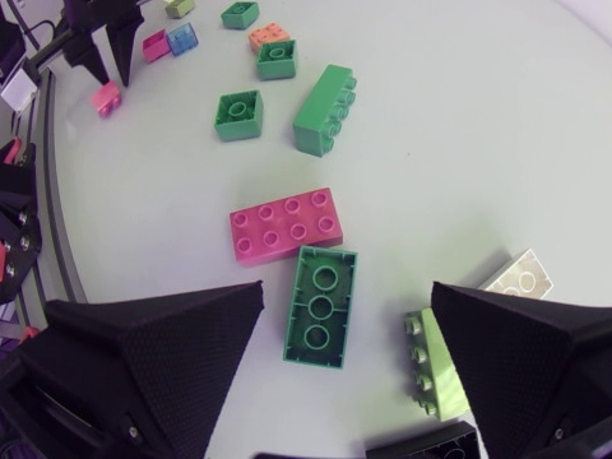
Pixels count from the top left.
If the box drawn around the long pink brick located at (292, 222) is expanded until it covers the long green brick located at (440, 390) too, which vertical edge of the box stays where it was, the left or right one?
left
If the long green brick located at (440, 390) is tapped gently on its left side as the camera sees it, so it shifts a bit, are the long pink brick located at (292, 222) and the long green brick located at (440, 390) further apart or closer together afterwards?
further apart
